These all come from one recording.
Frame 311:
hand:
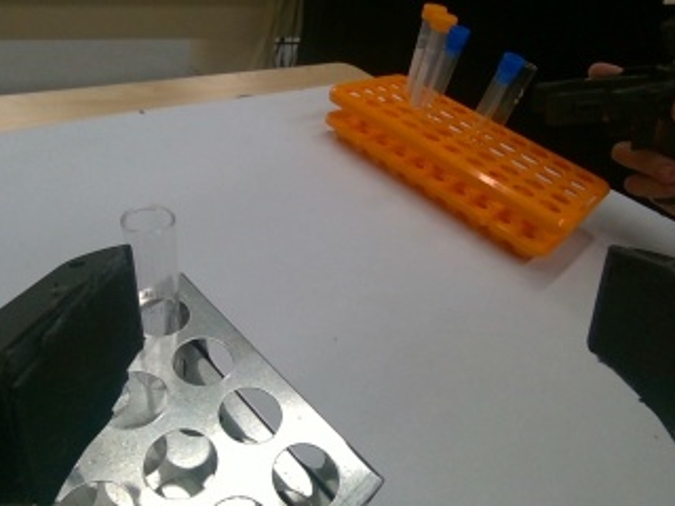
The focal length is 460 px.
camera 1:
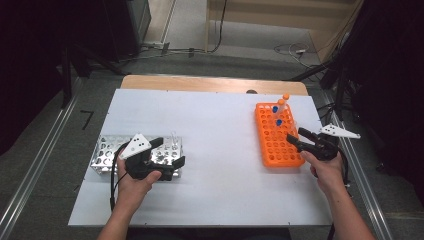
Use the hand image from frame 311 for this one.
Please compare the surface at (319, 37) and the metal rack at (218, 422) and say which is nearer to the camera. metal rack at (218, 422)
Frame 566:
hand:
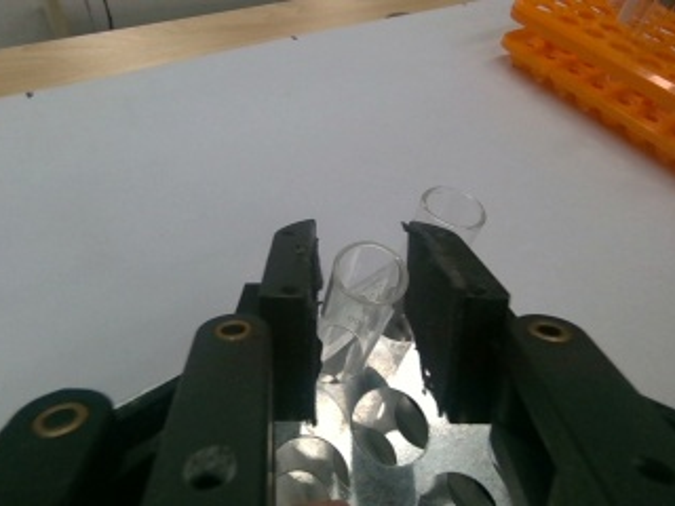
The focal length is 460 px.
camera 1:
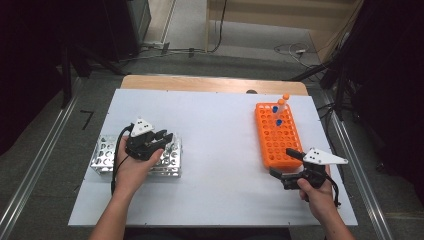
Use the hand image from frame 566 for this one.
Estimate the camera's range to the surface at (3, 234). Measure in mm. 214
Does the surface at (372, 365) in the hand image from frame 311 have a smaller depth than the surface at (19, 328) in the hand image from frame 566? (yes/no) No.
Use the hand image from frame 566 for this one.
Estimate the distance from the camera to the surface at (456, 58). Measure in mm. 388
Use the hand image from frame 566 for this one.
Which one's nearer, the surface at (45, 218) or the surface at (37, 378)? surface at (37, 378)
